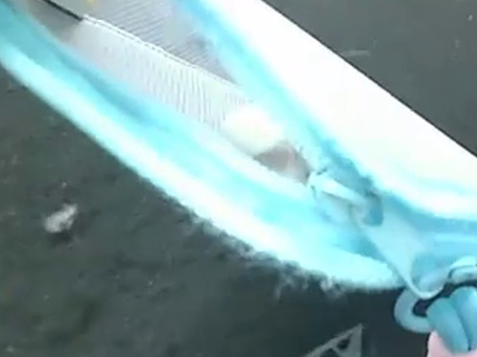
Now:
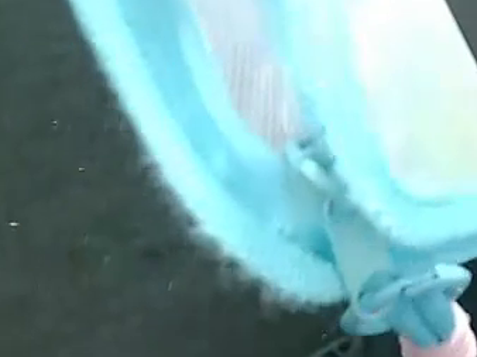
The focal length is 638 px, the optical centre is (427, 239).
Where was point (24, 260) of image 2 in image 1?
out of view
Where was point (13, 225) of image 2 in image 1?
out of view
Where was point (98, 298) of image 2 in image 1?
out of view
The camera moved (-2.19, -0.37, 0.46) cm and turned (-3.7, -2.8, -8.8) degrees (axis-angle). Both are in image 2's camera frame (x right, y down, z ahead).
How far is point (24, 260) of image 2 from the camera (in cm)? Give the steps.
Same point in image 1: out of view, so can't triangulate
Estimated depth ≈ 20.4 cm
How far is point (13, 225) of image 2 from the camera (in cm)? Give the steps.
Same point in image 1: out of view, so can't triangulate
Estimated depth ≈ 21.0 cm
